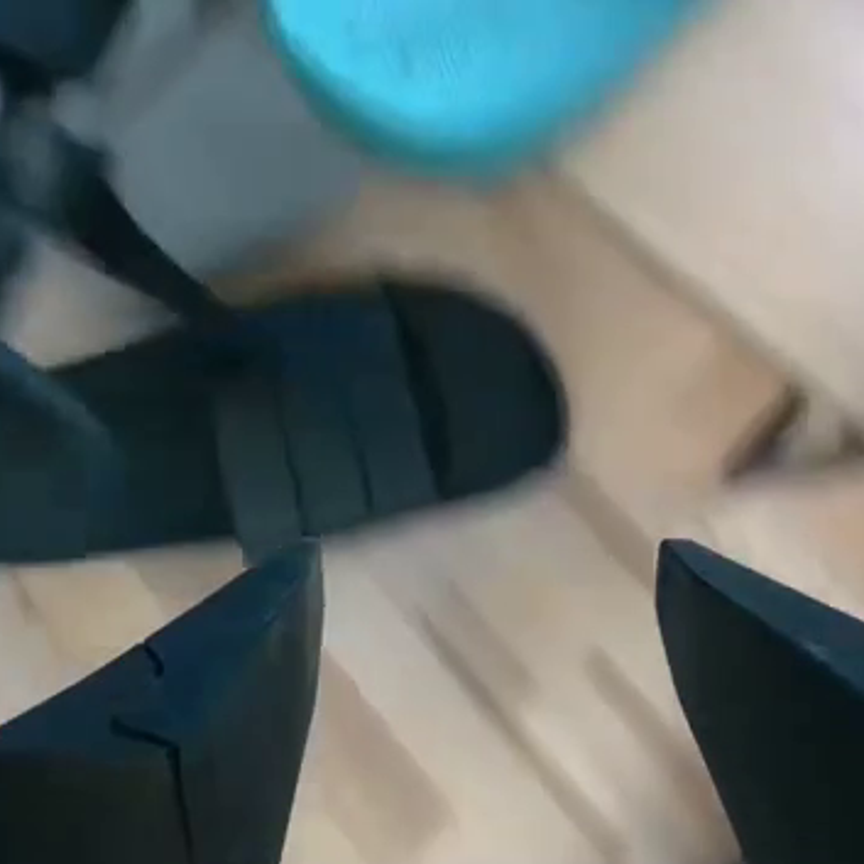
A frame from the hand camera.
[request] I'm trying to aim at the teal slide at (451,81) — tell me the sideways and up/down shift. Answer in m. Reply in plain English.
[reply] The sideways and vertical offset from the gripper's axis to the teal slide at (451,81) is 0.007 m left and 0.068 m up.
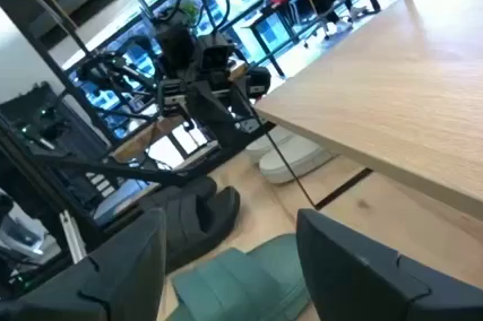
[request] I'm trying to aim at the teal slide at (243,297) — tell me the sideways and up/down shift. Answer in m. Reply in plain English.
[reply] The sideways and vertical offset from the gripper's axis to the teal slide at (243,297) is 0.022 m right and 0.167 m down.
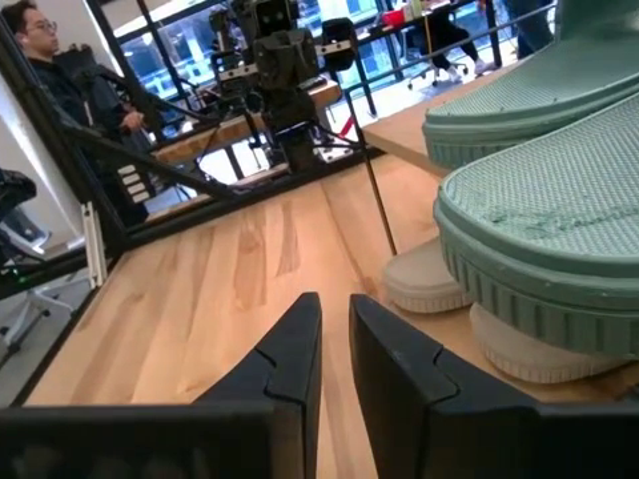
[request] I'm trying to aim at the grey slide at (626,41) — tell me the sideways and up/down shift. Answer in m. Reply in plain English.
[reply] The sideways and vertical offset from the gripper's axis to the grey slide at (626,41) is 0.156 m right and 0.074 m up.
